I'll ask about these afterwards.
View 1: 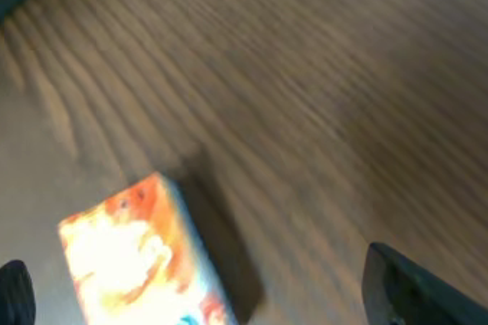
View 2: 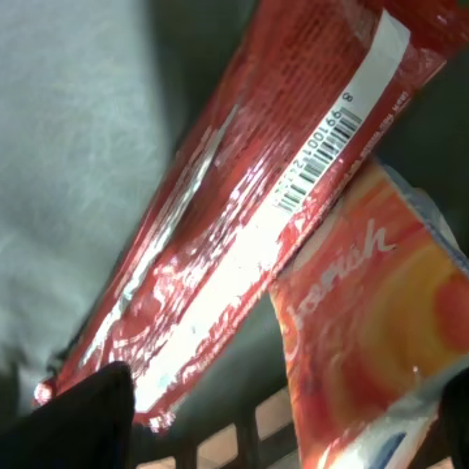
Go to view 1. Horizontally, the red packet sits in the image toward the left.
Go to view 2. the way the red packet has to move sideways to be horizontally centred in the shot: left.
